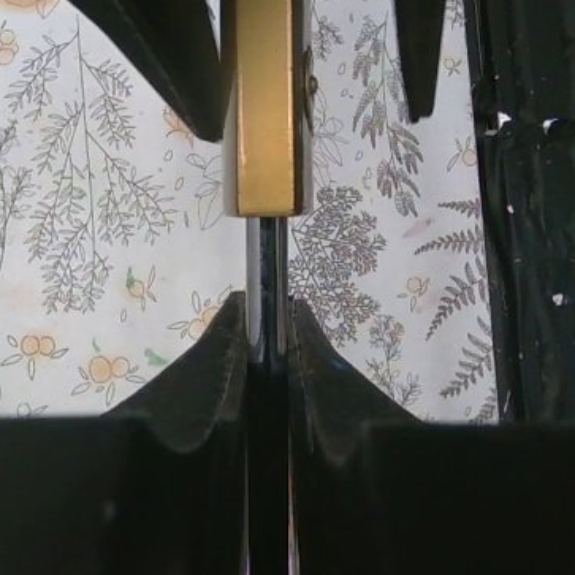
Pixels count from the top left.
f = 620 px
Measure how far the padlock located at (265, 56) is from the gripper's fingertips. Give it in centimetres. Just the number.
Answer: 7.5
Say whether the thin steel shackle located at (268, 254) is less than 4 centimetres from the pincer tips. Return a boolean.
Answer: False
